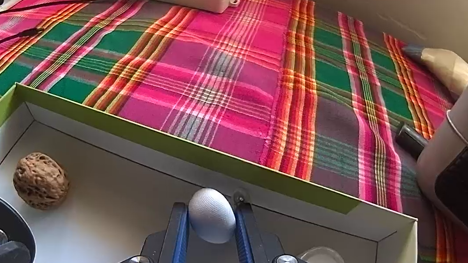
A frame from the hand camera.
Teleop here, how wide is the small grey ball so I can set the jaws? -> 0.8 in
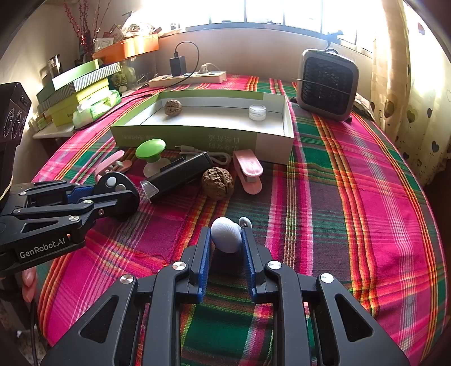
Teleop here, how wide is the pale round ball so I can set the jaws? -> 0.8 in
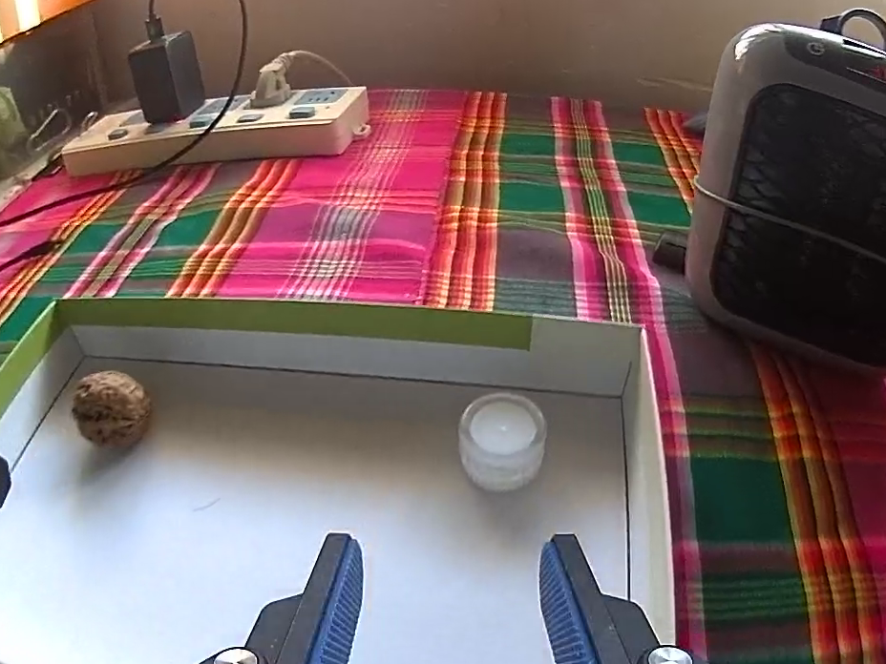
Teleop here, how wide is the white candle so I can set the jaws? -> 1.0 in
